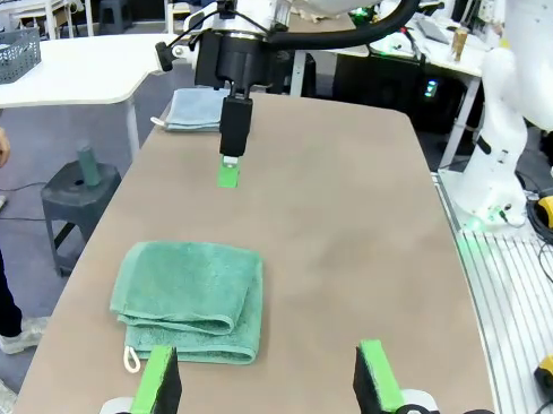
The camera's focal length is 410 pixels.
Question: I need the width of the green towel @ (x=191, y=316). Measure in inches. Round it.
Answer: Around 8 in.

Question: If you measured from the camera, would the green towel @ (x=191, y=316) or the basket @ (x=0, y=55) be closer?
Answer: The green towel.

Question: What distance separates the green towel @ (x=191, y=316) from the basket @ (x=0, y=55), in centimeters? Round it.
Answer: Around 114 cm.

